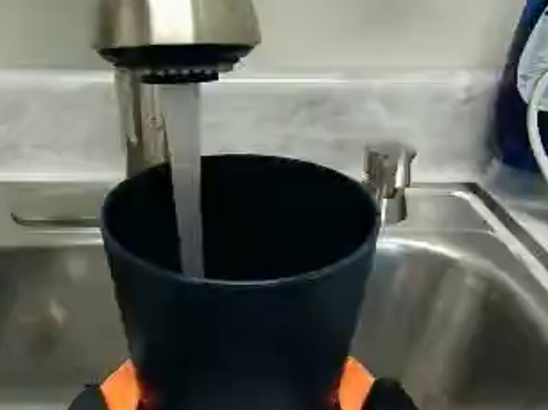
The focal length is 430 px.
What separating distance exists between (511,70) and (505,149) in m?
0.064

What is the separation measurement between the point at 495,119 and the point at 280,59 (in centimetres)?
20.4

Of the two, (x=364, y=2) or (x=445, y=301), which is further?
(x=364, y=2)

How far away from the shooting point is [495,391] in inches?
11.08

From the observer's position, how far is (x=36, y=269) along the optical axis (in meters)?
0.311

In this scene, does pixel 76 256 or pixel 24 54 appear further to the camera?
pixel 24 54

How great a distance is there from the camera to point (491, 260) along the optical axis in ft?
1.040

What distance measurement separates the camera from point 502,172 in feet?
1.361

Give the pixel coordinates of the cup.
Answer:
(246, 378)

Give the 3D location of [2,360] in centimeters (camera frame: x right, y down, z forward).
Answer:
(-24.0, 13.5, 33.4)

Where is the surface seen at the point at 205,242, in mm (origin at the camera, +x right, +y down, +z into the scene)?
(-24, 13, 144)

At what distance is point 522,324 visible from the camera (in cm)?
27.5

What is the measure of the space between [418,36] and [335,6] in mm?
81

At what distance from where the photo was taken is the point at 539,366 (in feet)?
0.834

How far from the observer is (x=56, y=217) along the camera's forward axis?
0.327m

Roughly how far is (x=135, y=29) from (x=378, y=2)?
341 millimetres

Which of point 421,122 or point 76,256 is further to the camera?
point 421,122

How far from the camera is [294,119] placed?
1.379 feet
